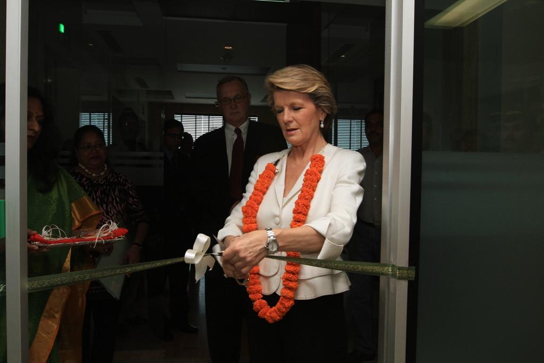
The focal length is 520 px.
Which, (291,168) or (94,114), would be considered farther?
(94,114)

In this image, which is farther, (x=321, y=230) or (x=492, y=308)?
(x=492, y=308)

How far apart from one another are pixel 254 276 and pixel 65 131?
224 centimetres

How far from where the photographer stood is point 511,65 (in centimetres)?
213

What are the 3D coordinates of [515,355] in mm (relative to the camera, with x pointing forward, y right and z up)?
(2174, 1015, -724)

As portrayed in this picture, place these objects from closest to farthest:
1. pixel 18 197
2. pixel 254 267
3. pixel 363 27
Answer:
pixel 18 197 < pixel 254 267 < pixel 363 27

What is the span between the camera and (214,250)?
1.93 meters

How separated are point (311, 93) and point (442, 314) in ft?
3.41

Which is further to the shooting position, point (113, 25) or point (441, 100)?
point (113, 25)

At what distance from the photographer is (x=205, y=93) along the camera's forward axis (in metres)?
3.71

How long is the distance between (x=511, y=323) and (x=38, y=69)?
3.17 metres

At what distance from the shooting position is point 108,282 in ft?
8.55

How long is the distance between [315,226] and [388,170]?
0.36 metres

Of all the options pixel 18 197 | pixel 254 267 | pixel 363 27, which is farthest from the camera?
pixel 363 27

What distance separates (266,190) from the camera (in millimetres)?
1990

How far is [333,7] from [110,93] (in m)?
1.68

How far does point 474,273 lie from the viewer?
6.89 ft

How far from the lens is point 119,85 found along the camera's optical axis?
377 cm

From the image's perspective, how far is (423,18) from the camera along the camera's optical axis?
6.07 ft

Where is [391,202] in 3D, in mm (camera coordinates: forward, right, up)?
(1885, 431, -77)

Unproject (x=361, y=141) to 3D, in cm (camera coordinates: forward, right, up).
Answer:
(340, 58, 26)

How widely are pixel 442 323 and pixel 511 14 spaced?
4.24 feet

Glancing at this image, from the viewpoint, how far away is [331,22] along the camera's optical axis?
11.5ft
